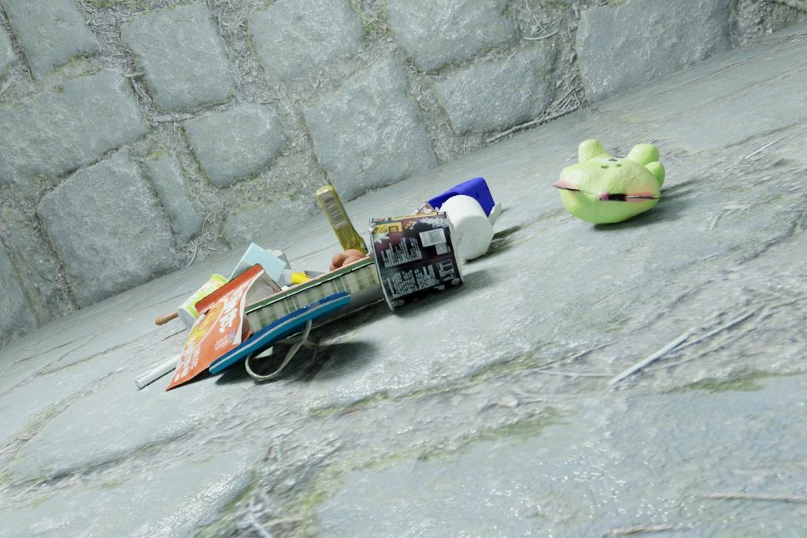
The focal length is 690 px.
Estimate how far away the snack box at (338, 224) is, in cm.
141.9
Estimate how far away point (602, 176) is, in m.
0.913
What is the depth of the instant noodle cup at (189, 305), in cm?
144.1
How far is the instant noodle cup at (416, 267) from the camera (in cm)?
96.5
